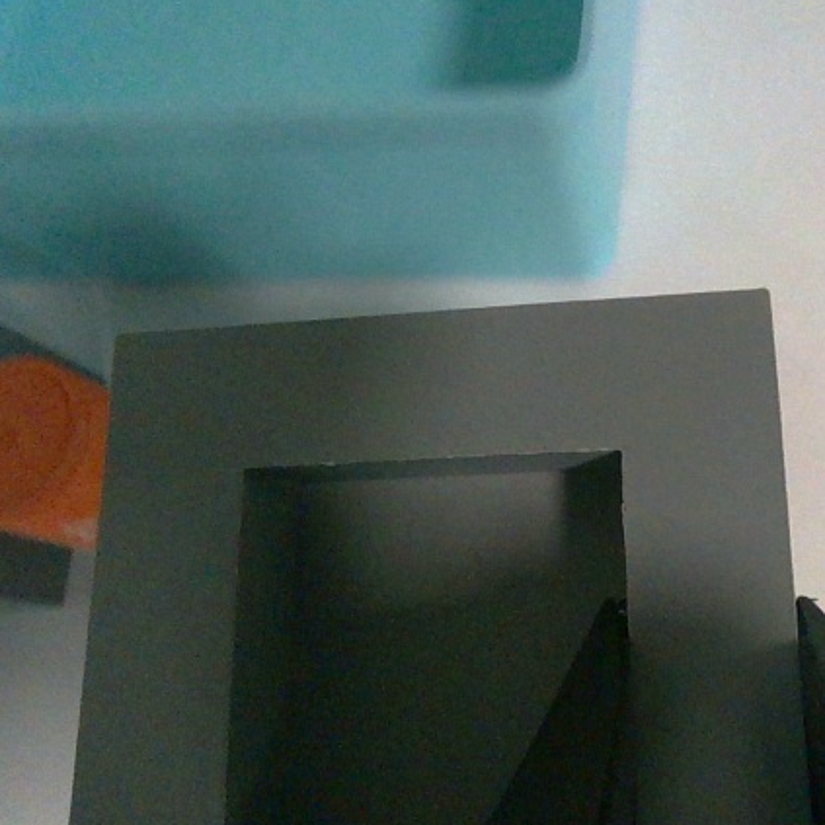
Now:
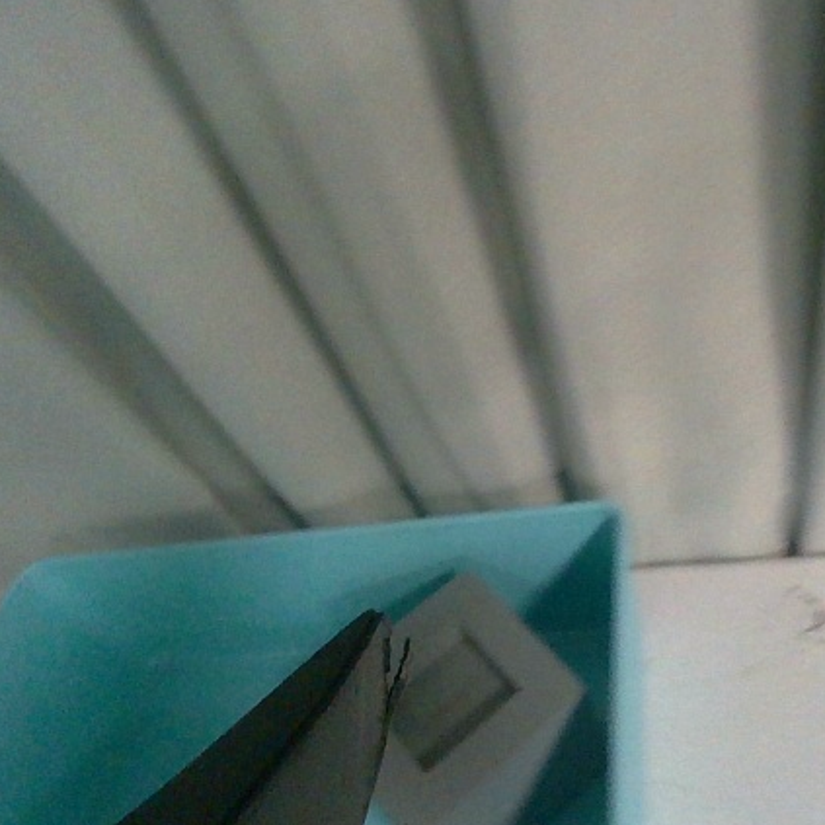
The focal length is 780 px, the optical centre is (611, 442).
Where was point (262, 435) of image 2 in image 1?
out of view
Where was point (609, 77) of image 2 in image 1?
out of view
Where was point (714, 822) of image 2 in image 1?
[709, 85]
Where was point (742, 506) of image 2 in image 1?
out of view
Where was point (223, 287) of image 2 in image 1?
out of view
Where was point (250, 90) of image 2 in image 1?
out of view
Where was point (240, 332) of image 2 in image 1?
out of view
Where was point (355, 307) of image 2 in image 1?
out of view
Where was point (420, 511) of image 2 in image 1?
out of view
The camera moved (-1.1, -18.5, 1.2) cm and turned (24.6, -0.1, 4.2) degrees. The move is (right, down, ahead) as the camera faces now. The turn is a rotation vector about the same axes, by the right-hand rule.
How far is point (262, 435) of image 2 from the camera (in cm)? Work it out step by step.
Match in image 1: out of view, so can't triangulate
Depth by eye ≈ 35.8 cm
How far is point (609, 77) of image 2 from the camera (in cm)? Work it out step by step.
Match in image 1: out of view, so can't triangulate
Depth by eye ≈ 22.8 cm
